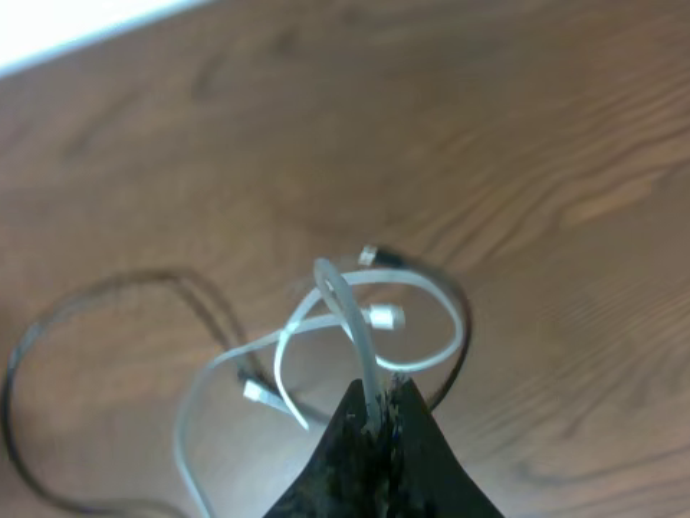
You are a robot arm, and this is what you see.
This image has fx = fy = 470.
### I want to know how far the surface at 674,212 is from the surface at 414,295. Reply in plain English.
Roughly 26.5 cm in a straight line.

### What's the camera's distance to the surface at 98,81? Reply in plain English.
Its depth is about 47.4 cm.

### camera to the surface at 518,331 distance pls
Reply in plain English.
I'd say 42.7 cm.

